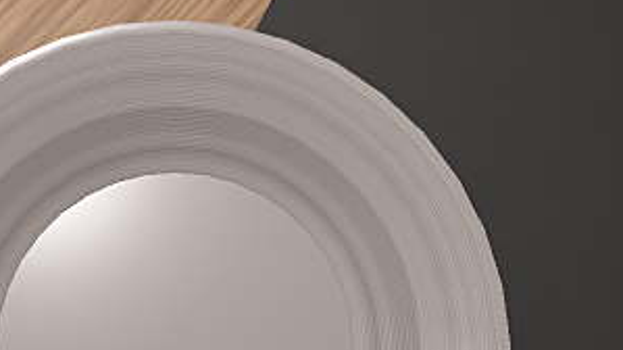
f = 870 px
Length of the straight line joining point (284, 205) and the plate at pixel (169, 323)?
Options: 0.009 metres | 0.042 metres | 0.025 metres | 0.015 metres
0.042 metres
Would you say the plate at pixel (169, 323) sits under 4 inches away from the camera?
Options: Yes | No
No
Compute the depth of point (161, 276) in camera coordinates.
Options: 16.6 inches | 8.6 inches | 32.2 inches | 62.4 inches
8.6 inches
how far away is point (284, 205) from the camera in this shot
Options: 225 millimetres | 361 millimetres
225 millimetres
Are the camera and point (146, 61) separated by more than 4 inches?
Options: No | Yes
Yes
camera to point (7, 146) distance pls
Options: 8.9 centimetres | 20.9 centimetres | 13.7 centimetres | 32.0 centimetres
20.9 centimetres
